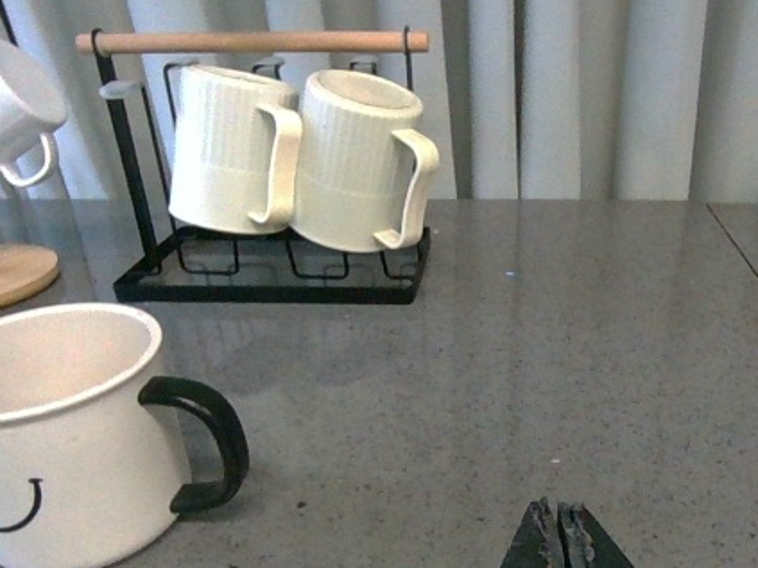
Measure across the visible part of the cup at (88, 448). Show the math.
Actual span ≈ 11.9 cm
Edges: (15, 316), (142, 546)
Span in pixels = √((142 - 15)² + (546 - 316)²) = 263 px
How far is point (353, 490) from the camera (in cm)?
34.4
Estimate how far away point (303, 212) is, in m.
0.467
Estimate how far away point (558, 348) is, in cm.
46.2
